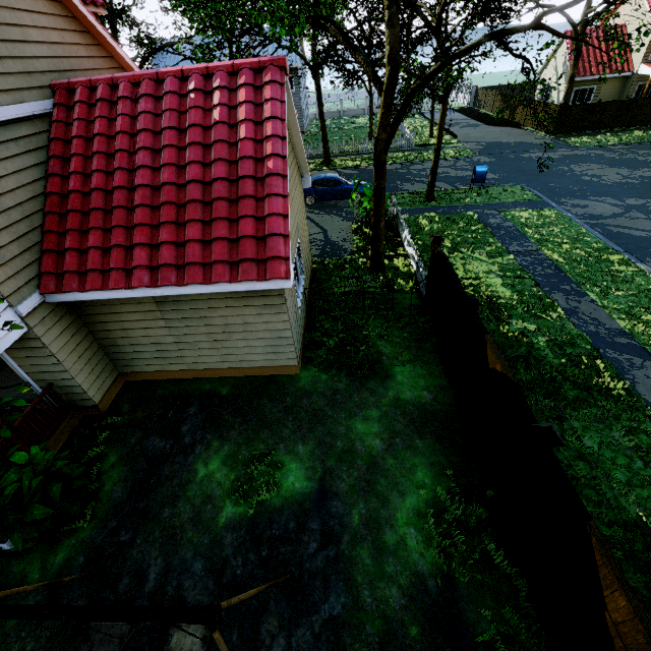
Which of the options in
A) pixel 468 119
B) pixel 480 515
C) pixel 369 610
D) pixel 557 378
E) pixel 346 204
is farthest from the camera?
pixel 468 119

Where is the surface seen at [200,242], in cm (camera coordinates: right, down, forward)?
(-251, -167, 656)

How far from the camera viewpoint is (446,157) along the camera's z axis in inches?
1002

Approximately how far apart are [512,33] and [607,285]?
26.8ft

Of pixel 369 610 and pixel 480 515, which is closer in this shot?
pixel 369 610

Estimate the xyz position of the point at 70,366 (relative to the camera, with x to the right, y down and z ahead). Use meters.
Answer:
(-5.82, 0.94, 7.44)

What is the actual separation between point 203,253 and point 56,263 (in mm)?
3161

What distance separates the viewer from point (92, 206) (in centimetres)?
678

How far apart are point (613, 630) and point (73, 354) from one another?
32.8ft

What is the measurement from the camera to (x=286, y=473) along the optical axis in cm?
675

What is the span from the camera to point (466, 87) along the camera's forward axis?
45344mm

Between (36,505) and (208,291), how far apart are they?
4638 millimetres

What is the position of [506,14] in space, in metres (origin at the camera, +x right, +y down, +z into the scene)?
(7.36, -12.67, 13.27)

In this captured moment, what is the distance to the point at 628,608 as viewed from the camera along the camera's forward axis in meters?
3.09

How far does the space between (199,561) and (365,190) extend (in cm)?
1354

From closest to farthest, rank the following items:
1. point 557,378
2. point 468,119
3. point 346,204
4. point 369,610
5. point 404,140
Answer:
1. point 369,610
2. point 557,378
3. point 346,204
4. point 404,140
5. point 468,119

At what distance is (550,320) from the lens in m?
9.78

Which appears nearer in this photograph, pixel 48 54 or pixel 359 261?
pixel 48 54

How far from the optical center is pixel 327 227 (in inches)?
653

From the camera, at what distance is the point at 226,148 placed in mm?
6746

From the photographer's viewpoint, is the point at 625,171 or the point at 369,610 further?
the point at 625,171

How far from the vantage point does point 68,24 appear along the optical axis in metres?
7.86

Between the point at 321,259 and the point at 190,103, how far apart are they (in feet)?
24.9
